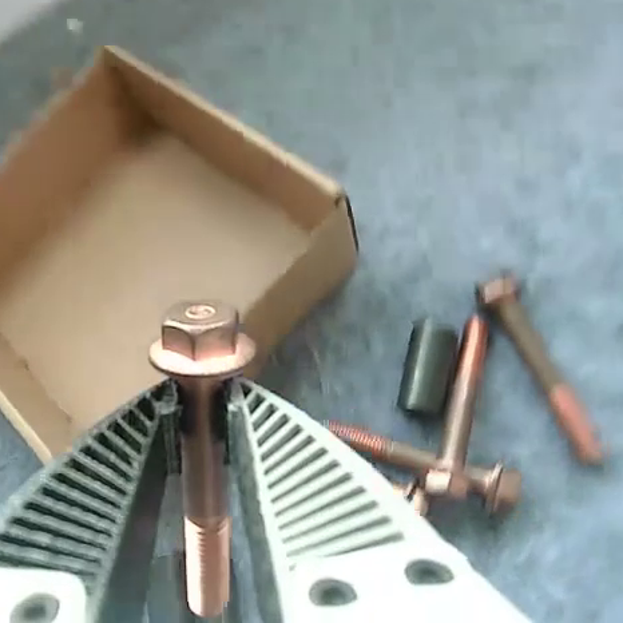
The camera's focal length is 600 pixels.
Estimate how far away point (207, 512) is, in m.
0.130
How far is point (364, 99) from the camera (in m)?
0.306
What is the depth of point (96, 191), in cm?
33.2
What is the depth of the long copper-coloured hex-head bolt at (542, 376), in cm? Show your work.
Physical span ≈ 7.4 cm
Endpoints: (492, 281), (589, 463)
Span in the image = √((589 − 492)² + (463 − 281)²) = 206 px
Distance = focal length × physical span / span in the image = 600 × 7.4 / 206 = 21.6 cm
